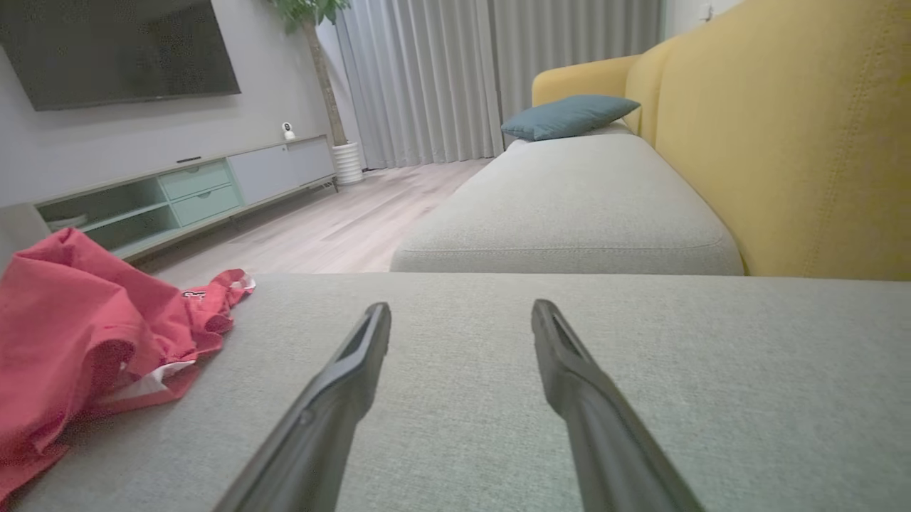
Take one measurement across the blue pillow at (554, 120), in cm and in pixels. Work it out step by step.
True span ≈ 52.1 cm
Endpoints: (510, 134), (628, 99)
Apparent span = sqrt((628 - 510)^2 + (134 - 99)^2) = 123 px
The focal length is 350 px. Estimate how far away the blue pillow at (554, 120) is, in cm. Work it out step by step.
Depth = focal length * true span / apparent span = 350 * 52.1 / 123 = 148.3 cm
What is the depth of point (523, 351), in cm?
24.6
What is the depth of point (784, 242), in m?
0.421
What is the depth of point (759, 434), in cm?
16.4
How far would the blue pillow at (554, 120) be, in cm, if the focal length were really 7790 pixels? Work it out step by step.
Depth = focal length * true span / apparent span = 7790 * 52.1 / 123 = 3299.7 cm
